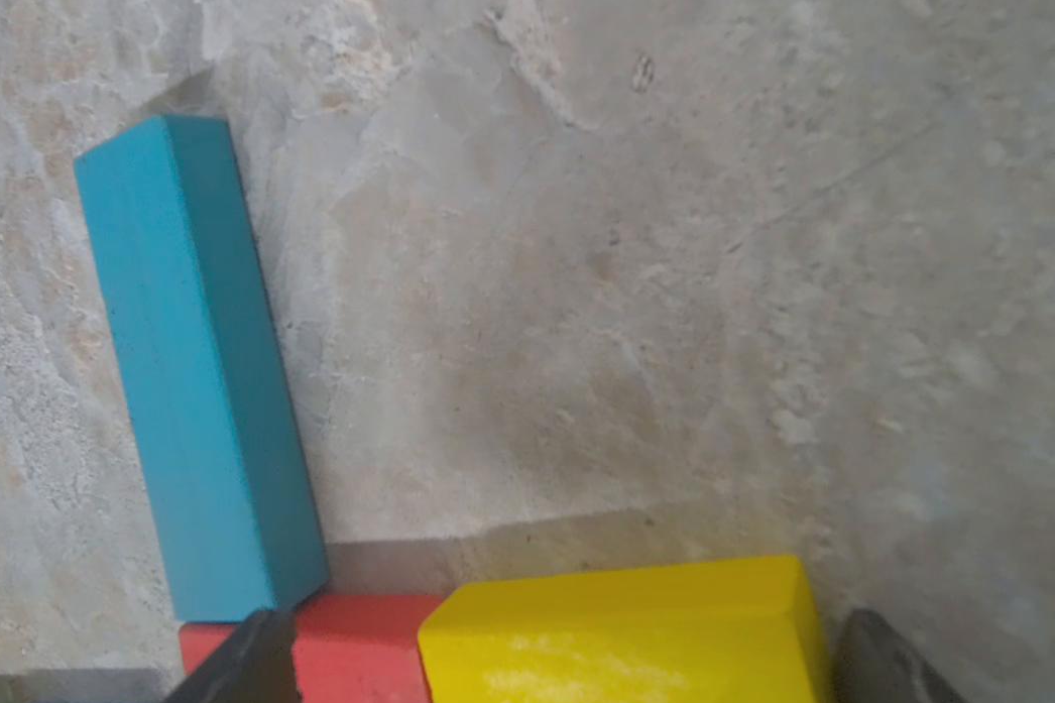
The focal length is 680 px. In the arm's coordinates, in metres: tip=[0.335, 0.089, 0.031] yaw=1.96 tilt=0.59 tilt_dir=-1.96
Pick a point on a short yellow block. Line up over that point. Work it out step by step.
Short yellow block: at (635, 681)
Where the gripper would land: (571, 627)
Gap right in the picture ~ 0.010 m
Gap up in the picture ~ -0.005 m
Picture right, in the arm's axes = (cos(yaw), sin(yaw)) = (cos(1.96), sin(1.96)) = (-0.379, 0.925)
Picture up, in the arm's axes = (-sin(yaw), cos(yaw)) = (-0.925, -0.379)
Move = gap right * picture right + gap up * picture up = 0.010 * (-0.379, 0.925) + (-0.005) * (-0.925, -0.379) = (0.001, 0.011) m
Target = tip + move = (0.335, 0.089) + (0.001, 0.011) = (0.336, 0.100) m
Length of the move = sqrt(0.001**2 + 0.011**2) = 0.011 m
Lined up to begin with (within 0.02 m)? 0.011 < 0.02, so yes
